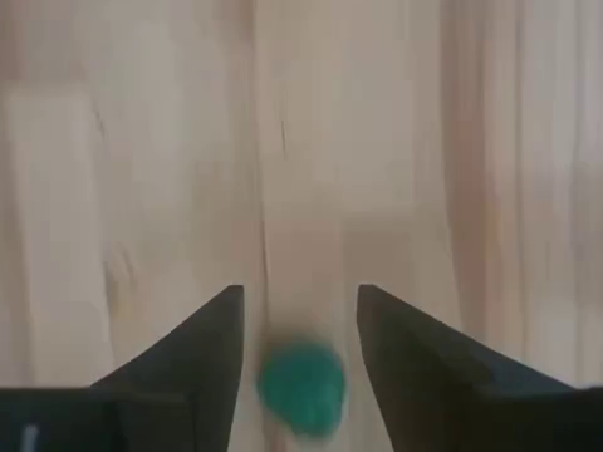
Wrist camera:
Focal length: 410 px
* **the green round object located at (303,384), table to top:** 4.4 centimetres.
